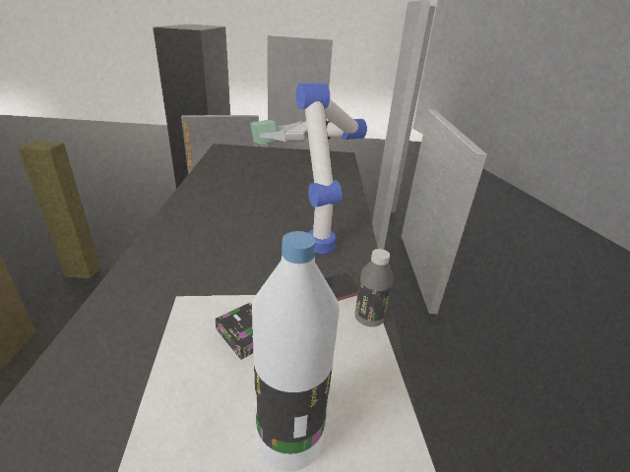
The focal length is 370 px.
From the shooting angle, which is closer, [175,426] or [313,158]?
[175,426]

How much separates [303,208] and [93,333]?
0.610 meters

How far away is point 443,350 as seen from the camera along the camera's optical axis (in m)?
1.806

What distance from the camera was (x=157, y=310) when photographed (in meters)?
0.683

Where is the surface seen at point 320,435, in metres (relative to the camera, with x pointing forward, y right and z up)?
(0.451, 0.007, -0.243)

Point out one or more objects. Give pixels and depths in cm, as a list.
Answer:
- cube (263, 129): 111.0 cm
- bottle (374, 289): 63.3 cm
- box (237, 329): 61.4 cm

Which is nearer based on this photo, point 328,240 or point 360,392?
point 360,392

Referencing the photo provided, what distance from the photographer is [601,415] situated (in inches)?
61.15

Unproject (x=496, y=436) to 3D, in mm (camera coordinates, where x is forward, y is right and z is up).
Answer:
(1447, 711, -784)

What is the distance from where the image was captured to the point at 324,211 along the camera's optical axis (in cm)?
82.7

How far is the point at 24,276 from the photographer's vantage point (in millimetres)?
2083

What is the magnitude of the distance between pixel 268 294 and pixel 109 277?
554 millimetres

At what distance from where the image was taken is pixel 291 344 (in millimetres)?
340

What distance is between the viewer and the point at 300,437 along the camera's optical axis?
1.381 feet

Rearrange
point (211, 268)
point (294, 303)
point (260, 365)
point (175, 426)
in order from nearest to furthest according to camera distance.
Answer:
point (294, 303) < point (260, 365) < point (175, 426) < point (211, 268)

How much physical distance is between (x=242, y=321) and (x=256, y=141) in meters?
0.678

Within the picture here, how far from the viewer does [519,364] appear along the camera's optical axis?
176.1 cm

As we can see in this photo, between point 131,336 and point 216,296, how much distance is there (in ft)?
0.528
